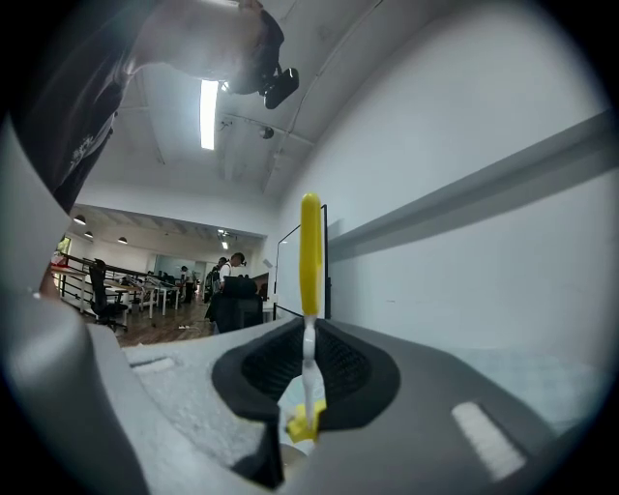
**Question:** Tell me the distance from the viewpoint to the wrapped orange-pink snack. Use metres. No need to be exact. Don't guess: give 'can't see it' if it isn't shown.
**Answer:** can't see it

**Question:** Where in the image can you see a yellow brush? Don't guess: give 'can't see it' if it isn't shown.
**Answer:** (x=310, y=254)

